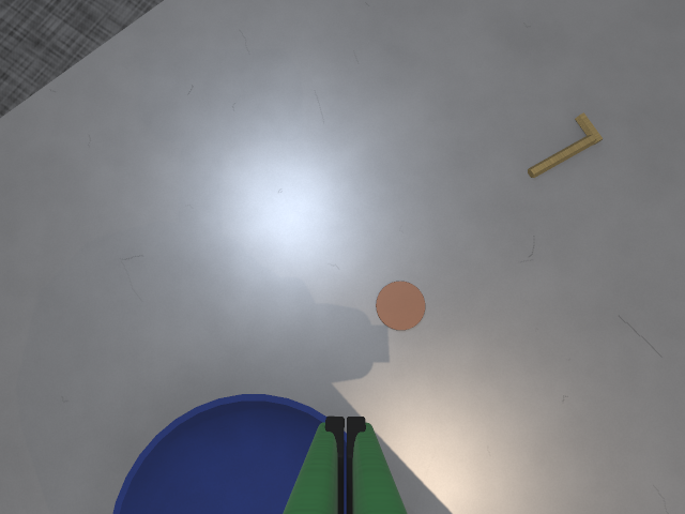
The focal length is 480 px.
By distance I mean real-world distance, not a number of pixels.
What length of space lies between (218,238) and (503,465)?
18.8 centimetres

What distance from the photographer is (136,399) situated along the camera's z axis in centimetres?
24.7

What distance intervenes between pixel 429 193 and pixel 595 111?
0.107 meters

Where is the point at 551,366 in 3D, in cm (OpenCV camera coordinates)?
(10.7, 5.6, 24.5)

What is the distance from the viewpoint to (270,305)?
10.02 inches

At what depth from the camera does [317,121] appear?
274mm

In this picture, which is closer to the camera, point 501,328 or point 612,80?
point 501,328

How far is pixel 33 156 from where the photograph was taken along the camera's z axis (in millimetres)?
274

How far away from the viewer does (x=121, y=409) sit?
0.246 metres

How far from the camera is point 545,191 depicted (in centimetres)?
26.3

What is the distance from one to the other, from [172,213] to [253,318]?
75mm

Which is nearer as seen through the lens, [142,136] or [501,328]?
[501,328]

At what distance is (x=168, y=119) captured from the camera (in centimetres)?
27.7

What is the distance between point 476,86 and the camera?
10.87 inches

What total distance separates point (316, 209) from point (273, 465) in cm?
13.4

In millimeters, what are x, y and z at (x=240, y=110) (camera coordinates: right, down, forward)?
(-59, -85, 277)
